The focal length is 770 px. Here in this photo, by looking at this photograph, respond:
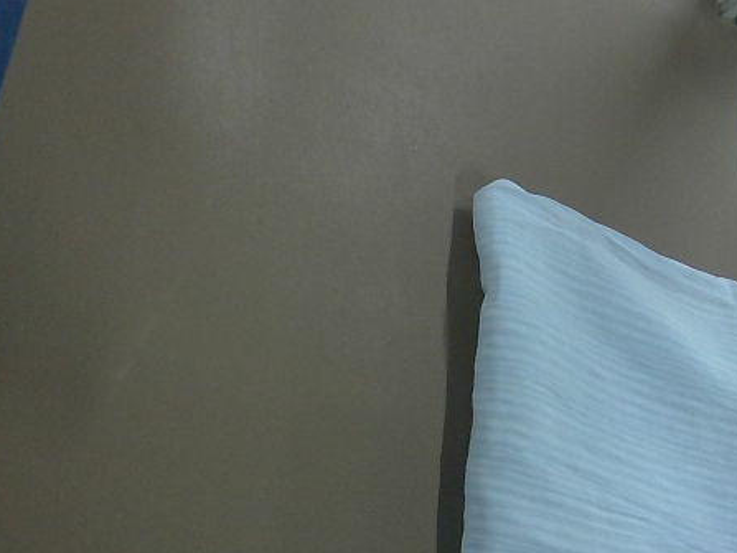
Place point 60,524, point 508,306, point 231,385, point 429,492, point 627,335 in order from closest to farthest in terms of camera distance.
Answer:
point 60,524 < point 231,385 < point 429,492 < point 508,306 < point 627,335

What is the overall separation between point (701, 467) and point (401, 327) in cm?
17.2

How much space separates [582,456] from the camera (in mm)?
337

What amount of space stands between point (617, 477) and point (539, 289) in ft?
0.299

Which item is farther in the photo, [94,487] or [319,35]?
[319,35]

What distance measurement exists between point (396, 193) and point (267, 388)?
4.18 inches

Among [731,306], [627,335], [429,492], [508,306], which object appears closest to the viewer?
[429,492]

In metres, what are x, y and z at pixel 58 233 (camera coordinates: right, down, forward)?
(-0.106, -0.015, 0.262)

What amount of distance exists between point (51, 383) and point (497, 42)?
268mm

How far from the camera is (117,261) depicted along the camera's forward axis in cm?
26.9

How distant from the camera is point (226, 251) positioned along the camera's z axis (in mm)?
289

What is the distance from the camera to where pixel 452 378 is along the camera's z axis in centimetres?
32.2

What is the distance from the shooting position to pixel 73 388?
250 millimetres

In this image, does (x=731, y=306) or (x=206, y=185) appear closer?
(x=206, y=185)

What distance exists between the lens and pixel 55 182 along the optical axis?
0.874 ft

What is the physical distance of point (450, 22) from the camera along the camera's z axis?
379 mm

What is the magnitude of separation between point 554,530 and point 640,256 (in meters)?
0.152

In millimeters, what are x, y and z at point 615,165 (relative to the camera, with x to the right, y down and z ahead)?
(129, -58, 407)

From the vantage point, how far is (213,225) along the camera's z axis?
0.290m

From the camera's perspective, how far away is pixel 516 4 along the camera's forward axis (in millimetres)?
405

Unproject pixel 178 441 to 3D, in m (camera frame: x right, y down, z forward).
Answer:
(-0.065, 0.057, 0.261)

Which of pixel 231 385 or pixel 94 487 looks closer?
pixel 94 487

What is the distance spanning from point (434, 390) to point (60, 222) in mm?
158
